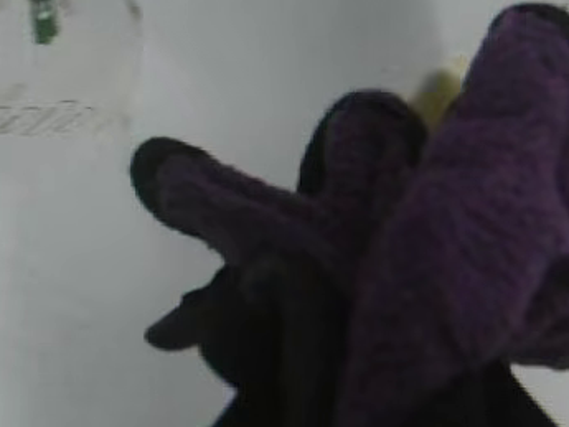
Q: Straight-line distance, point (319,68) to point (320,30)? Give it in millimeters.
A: From point (319,68) to point (320,30) it is 10 mm.
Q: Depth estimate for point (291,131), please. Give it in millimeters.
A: In this image, the depth of point (291,131) is roughly 234 mm.
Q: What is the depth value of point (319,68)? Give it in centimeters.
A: The depth of point (319,68) is 23.2 cm.
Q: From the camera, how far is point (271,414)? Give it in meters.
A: From where the picture was taken, point (271,414) is about 0.095 m away.
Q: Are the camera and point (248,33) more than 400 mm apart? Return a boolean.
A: False
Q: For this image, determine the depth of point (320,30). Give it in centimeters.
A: Point (320,30) is at a depth of 23.1 cm.
